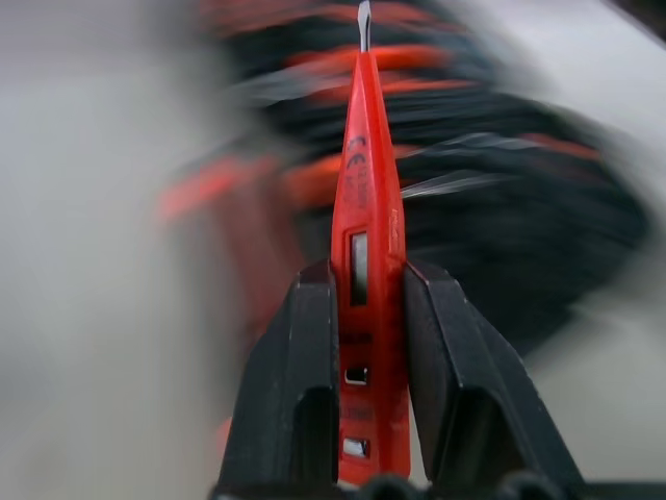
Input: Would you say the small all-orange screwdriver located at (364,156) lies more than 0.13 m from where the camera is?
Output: no
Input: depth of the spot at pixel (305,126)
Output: 20.1 cm
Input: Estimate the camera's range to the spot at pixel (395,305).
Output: 8.6 cm
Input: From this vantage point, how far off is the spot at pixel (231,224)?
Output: 16.7 cm
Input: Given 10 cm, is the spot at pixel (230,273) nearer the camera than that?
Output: no
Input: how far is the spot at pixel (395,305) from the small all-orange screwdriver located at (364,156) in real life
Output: 3.6 cm
